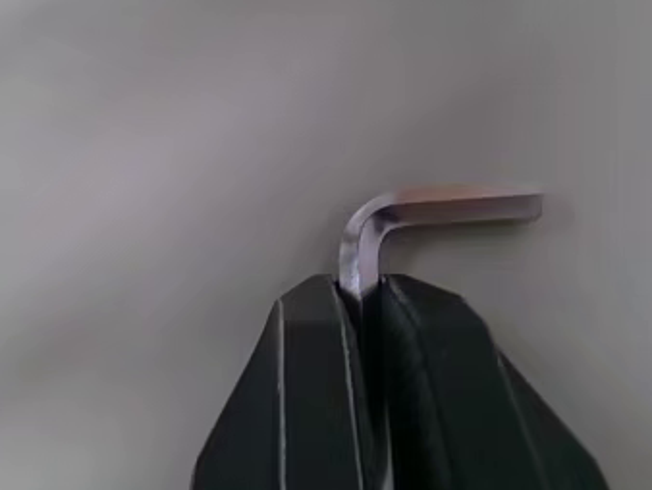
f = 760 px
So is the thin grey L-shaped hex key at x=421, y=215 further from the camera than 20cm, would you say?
No.
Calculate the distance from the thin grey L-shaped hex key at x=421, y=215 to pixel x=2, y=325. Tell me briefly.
That's roughly 5.9cm.
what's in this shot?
Dark gripper fingers holding a small metal hex key with its bent end sticking out, over a plain grey surface.
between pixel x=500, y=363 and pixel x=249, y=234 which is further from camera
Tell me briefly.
Pixel x=249, y=234 is further away.
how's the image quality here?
Soft and slightly blurry
